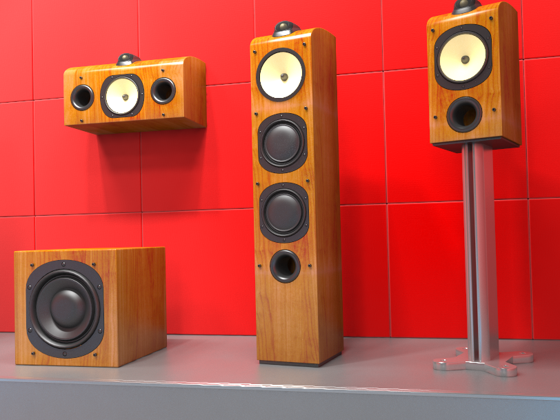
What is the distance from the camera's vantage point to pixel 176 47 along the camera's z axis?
2517 mm

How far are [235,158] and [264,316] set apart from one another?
2.62ft

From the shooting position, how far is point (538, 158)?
7.07 feet

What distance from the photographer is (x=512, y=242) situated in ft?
7.10

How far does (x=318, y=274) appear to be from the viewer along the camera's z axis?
1800 millimetres

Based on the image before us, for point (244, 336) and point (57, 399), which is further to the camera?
point (244, 336)

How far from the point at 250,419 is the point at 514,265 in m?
1.14

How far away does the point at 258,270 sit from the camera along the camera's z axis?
6.12ft

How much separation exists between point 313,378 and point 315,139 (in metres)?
0.69

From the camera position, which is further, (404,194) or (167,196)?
(167,196)

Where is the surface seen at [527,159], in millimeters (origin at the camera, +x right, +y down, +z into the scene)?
(884, -180, 2165)

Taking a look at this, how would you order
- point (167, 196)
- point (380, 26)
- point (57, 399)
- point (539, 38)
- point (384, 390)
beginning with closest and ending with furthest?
point (384, 390) → point (57, 399) → point (539, 38) → point (380, 26) → point (167, 196)

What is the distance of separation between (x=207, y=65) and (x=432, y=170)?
0.99m

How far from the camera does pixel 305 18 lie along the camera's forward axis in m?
2.39

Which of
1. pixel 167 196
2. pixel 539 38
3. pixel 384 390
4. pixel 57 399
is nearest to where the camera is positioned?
pixel 384 390

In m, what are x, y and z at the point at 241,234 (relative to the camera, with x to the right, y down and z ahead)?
(-0.15, 0.10, 2.42)

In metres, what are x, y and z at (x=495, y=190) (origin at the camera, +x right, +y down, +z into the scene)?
(0.78, -0.07, 2.19)

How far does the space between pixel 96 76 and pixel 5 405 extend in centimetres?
122

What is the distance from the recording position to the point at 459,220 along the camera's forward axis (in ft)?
7.26

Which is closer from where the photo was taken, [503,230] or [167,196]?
[503,230]

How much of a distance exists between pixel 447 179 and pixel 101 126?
1.33 meters

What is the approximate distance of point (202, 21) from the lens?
249 cm

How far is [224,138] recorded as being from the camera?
245 cm
